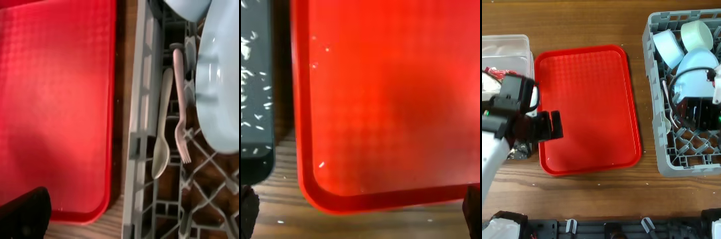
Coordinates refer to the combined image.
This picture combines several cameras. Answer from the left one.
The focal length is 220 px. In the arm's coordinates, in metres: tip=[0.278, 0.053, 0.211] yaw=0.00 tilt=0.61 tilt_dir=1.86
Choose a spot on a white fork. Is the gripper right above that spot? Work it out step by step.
White fork: at (181, 98)
Going straight down, the gripper lands at: (183, 166)
Error right in the image ~ 0.000 m
Error up in the image ~ 0.095 m
Image right, in the arm's axes = (cos(yaw), sin(yaw)) = (cos(0.00), sin(0.00)) = (1.000, 0.000)
Image up, in the arm's axes = (-sin(yaw), cos(yaw)) = (0.000, 1.000)
Move = error right * image right + error up * image up = 0.000 * (1.000, 0.000) + 0.095 * (0.000, 1.000) = (0.000, 0.095) m
Goal = tip + move = (0.278, 0.053) + (0.000, 0.095) = (0.278, 0.148) m
Distance to move = sqrt(0.000**2 + 0.095**2) = 0.095 m
Lined up (within 0.02 m)? 0.095 >= 0.02, so no
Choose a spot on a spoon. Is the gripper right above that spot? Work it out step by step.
Spoon: at (161, 143)
Going straight down, the gripper lands at: (183, 166)
Error right in the image ~ -0.027 m
Error up in the image ~ 0.031 m
Image right, in the arm's axes = (cos(yaw), sin(yaw)) = (cos(0.00), sin(0.00)) = (1.000, 0.000)
Image up, in the arm's axes = (-sin(yaw), cos(yaw)) = (0.000, 1.000)
Move = error right * image right + error up * image up = -0.027 * (1.000, 0.000) + 0.031 * (0.000, 1.000) = (-0.027, 0.031) m
Goal = tip + move = (0.278, 0.053) + (-0.027, 0.031) = (0.251, 0.084) m
Distance to move = sqrt((-0.027)**2 + 0.031**2) = 0.041 m
Lined up (within 0.02 m)? 0.041 >= 0.02, so no
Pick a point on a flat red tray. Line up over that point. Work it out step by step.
Flat red tray: at (42, 99)
Going straight down, the gripper lands at: (183, 166)
Error right in the image ~ -0.249 m
Error up in the image ~ 0.109 m
Image right, in the arm's axes = (cos(yaw), sin(yaw)) = (cos(0.00), sin(0.00)) = (1.000, 0.000)
Image up, in the arm's axes = (-sin(yaw), cos(yaw)) = (0.000, 1.000)
Move = error right * image right + error up * image up = -0.249 * (1.000, 0.000) + 0.109 * (0.000, 1.000) = (-0.249, 0.109) m
Goal = tip + move = (0.278, 0.053) + (-0.249, 0.109) = (0.029, 0.162) m
Distance to move = sqrt((-0.249)**2 + 0.109**2) = 0.272 m
Already lined up (within 0.02 m)? 0.272 >= 0.02, so no
